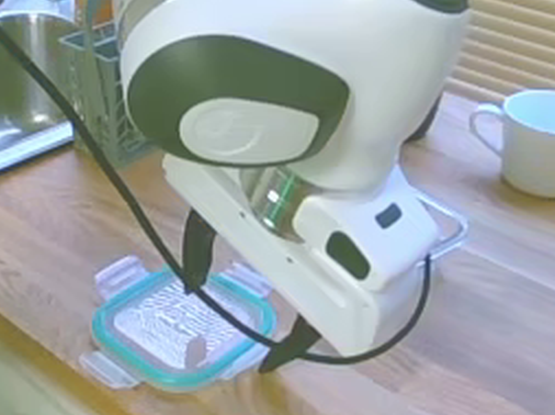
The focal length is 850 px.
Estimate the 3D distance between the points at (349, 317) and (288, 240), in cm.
6.2
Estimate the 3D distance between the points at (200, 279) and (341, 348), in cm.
14.6
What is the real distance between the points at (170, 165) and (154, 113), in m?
0.198
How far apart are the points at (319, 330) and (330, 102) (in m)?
0.203
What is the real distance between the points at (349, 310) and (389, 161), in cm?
10.5
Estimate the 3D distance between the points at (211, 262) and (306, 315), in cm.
10.9
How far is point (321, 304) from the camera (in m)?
0.551
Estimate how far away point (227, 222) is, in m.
0.587
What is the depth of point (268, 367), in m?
0.631
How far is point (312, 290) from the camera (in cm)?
55.2
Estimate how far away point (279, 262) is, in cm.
56.4
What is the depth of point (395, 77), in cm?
42.6
